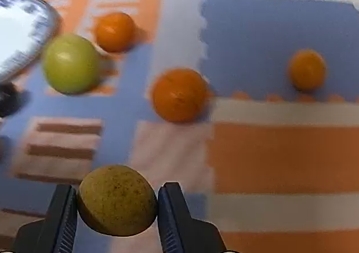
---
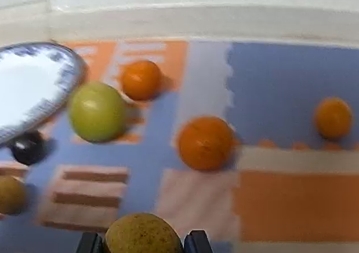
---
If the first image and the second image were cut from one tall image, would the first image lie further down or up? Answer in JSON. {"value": "down"}
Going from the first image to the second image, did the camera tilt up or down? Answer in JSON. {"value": "up"}
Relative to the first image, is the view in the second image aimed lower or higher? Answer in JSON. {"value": "higher"}
